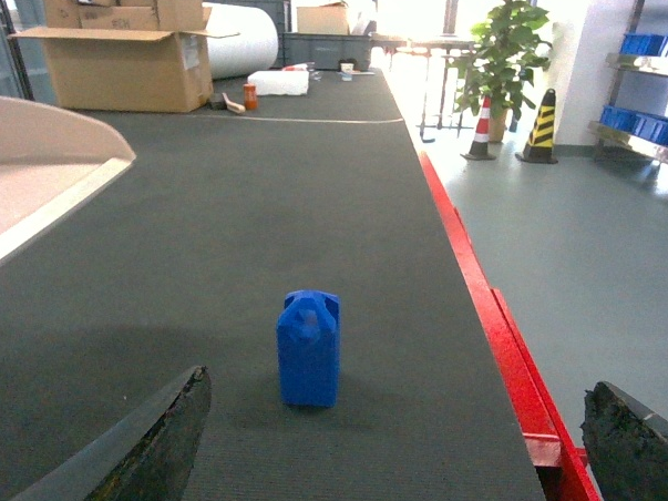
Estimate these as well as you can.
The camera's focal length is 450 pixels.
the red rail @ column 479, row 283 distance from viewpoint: 56.4cm
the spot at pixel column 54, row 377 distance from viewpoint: 40.2cm
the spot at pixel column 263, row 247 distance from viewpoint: 64.3cm
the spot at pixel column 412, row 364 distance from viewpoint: 41.4cm
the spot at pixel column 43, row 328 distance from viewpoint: 46.8cm
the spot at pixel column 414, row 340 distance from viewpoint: 44.6cm
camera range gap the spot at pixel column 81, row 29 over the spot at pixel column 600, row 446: 136.8cm
